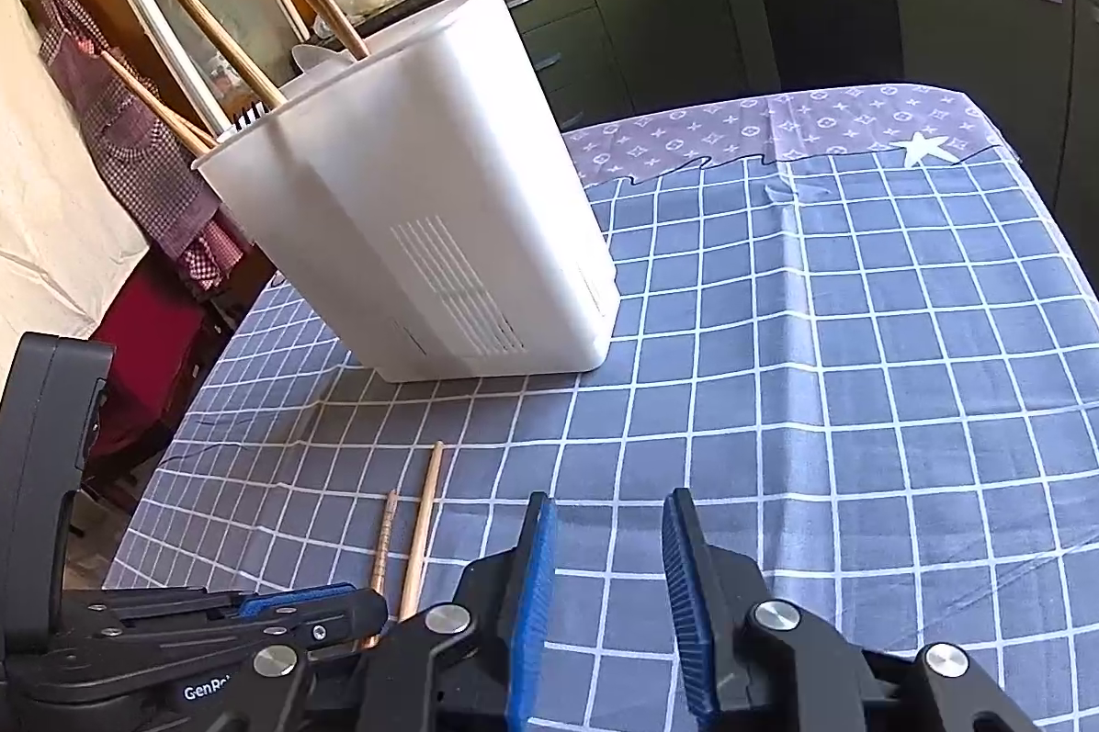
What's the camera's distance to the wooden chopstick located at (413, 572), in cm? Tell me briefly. Close to 20.9cm.
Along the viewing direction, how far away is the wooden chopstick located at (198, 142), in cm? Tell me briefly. 18.1cm from the camera.
